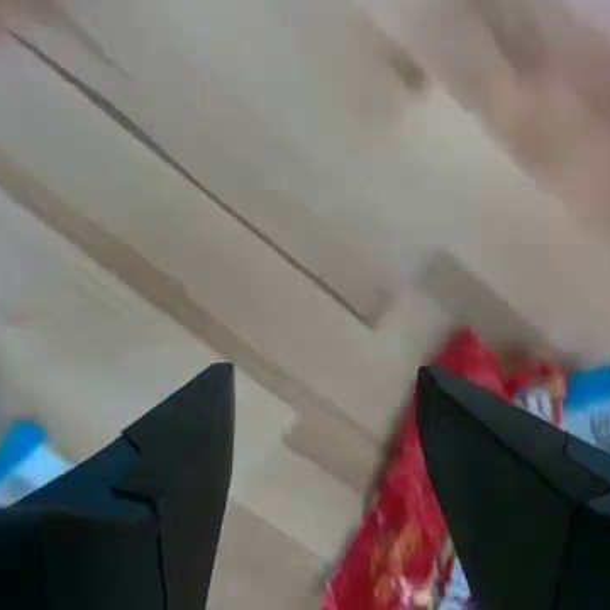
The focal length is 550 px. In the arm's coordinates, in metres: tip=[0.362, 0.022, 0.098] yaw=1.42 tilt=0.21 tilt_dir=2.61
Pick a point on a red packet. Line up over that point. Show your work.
Red packet: at (417, 492)
Spot straight below the gripper: (295, 305)
Offset right in the image ≈ 0.049 m
Offset up in the image ≈ -0.076 m
Image right, in the arm's axes = (cos(yaw), sin(yaw)) = (cos(1.42), sin(1.42)) = (0.150, 0.989)
Image up, in the arm's axes = (-sin(yaw), cos(yaw)) = (-0.989, 0.150)
Move = offset right × image right + offset up × image up = 0.049 × (0.150, 0.989) + (-0.076) × (-0.989, 0.150) = (0.083, 0.037) m
New position = tip + move = (0.362, 0.022) + (0.083, 0.037) = (0.445, 0.059) m
Length of the move = √(0.083² + 0.037²) = 0.091 m
Lined up already (within 0.02 m)? 0.091 ≥ 0.02, so no
